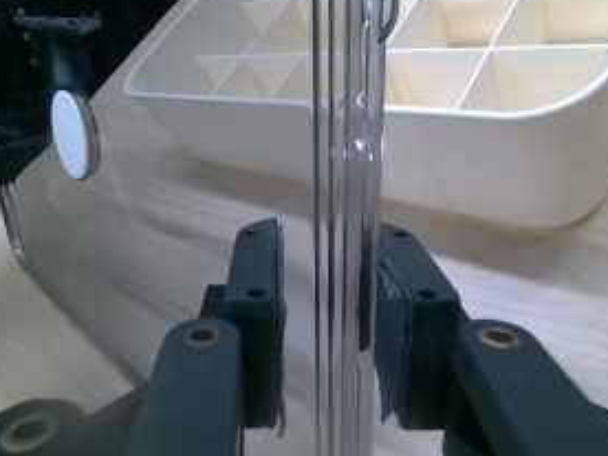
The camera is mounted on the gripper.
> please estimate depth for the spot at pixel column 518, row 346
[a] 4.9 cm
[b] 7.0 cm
[b] 7.0 cm
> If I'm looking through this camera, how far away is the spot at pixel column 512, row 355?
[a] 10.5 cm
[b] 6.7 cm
[b] 6.7 cm
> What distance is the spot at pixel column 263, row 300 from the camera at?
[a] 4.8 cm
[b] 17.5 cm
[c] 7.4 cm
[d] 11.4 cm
[c] 7.4 cm
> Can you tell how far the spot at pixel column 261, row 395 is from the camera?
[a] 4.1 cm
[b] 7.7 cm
[b] 7.7 cm
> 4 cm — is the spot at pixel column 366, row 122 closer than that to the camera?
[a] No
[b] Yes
[a] No
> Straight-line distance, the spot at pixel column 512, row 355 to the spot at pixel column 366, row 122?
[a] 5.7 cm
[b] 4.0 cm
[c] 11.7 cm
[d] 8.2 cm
[b] 4.0 cm
